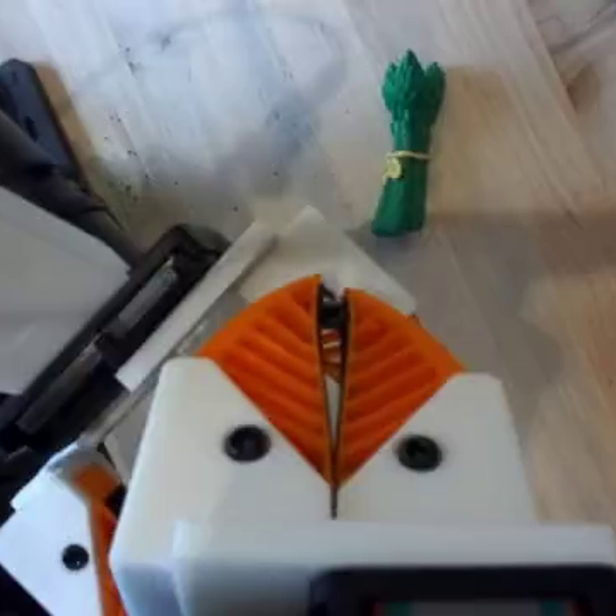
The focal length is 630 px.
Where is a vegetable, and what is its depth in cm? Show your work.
Location: (411, 146)
Edge pixels: (391, 236), (417, 58)
Apparent span = √((417 - 391)² + (236 - 58)²) = 180 px
Actual span ≈ 9.9 cm
Distance = focal length × actual span / apparent span = 630 × 9.9 / 180 = 34.6 cm
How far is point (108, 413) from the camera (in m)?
0.23
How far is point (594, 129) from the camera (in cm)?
35.3
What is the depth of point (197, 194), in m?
0.40
